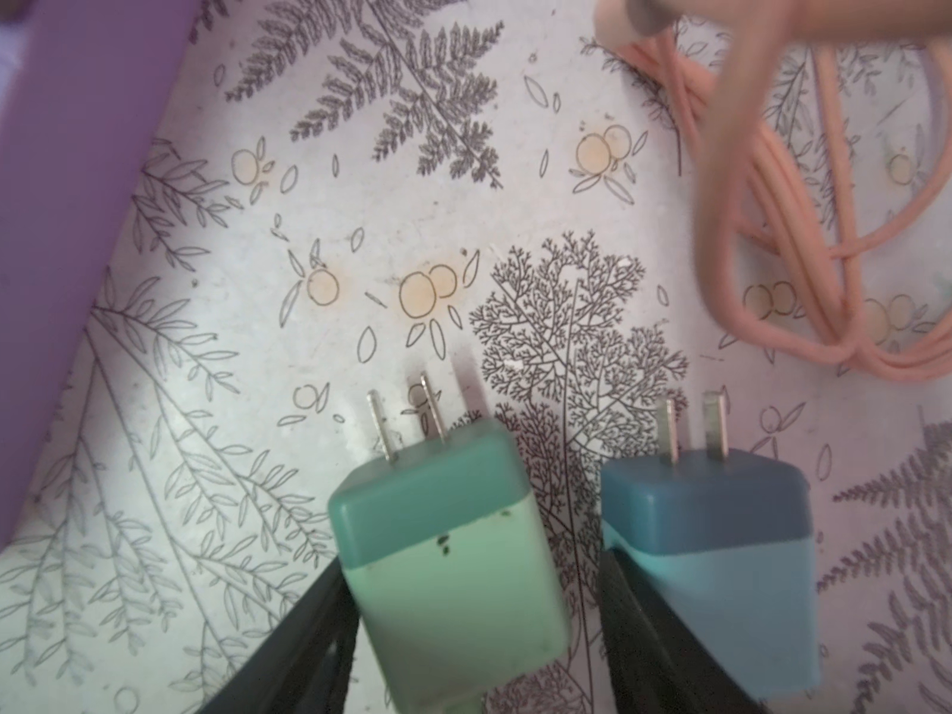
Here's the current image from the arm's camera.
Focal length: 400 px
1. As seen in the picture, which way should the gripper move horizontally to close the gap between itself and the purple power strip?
Left
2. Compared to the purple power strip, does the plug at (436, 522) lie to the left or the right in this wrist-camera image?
Right
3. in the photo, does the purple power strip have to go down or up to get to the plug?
Down
